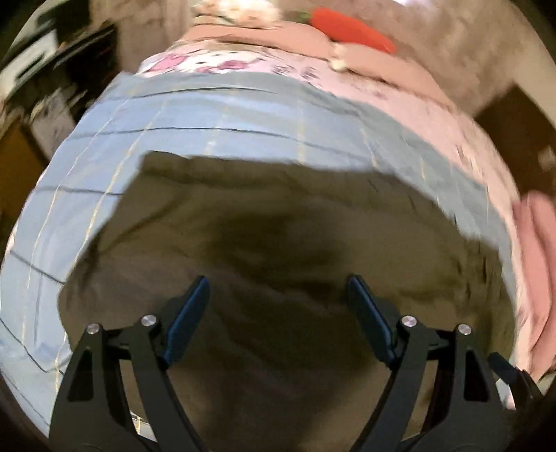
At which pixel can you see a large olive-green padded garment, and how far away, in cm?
(278, 222), 13.7 cm

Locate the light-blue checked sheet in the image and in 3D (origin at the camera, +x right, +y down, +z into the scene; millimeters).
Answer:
[215, 115], at (-126, -220, 386)

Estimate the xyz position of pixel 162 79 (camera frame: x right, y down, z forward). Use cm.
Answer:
(-33.2, -41.3, 44.9)

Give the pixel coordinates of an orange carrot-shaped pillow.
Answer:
(351, 27)

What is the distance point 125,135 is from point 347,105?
20.61 inches

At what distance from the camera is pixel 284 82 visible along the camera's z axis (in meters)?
0.472

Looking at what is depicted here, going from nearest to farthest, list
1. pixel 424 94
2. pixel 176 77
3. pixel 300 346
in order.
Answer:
pixel 300 346, pixel 176 77, pixel 424 94

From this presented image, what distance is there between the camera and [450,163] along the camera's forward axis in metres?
0.461

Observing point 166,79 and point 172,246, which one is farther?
point 166,79

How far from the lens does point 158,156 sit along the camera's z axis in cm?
16.1

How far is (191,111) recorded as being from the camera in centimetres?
38.7

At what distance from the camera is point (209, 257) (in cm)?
13.0

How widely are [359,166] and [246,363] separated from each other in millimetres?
369

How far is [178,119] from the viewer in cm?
37.1

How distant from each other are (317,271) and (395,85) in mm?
984

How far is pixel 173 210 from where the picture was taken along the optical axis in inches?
5.64

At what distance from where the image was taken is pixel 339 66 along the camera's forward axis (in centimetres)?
63.5

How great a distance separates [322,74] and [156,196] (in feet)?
2.329

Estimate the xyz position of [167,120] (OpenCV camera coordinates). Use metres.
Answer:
(-0.229, -0.213, 0.367)

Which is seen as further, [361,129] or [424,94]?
[424,94]
